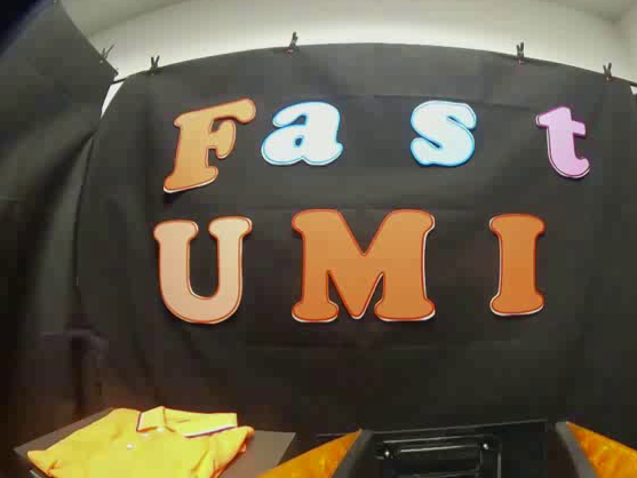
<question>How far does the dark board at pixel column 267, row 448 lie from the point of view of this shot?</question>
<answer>About 19.1 in.</answer>
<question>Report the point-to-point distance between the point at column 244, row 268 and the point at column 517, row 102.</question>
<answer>40.3 in</answer>
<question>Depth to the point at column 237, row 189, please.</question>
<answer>Somewhere near 41.3 in.</answer>
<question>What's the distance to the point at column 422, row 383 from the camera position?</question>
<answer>34.4 in from the camera.</answer>
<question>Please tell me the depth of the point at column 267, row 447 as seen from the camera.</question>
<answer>Somewhere near 19.4 in.</answer>
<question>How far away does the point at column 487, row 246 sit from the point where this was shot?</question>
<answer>Around 36.2 in.</answer>
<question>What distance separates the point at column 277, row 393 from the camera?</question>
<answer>The camera is 36.5 in from the point at column 277, row 393.</answer>
